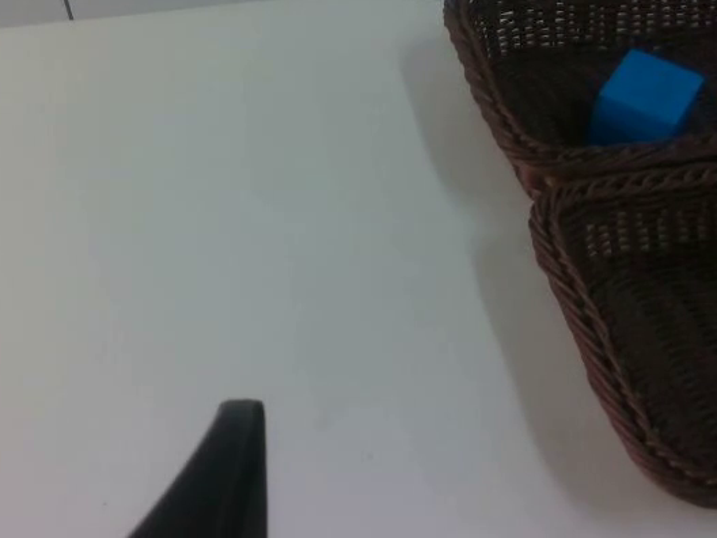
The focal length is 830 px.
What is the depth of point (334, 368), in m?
0.47
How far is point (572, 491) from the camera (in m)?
0.42
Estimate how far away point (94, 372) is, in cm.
47.9
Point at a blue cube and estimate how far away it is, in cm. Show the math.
Position in the image: (647, 95)
Endpoints: (600, 90), (684, 124)
Span in pixels = sqrt((684 - 600)^2 + (124 - 90)^2) = 91 px
Real span ≈ 5.3 cm
Distance from the camera = focal length * real span / span in pixels = 830 * 5.3 / 91 = 48.3 cm
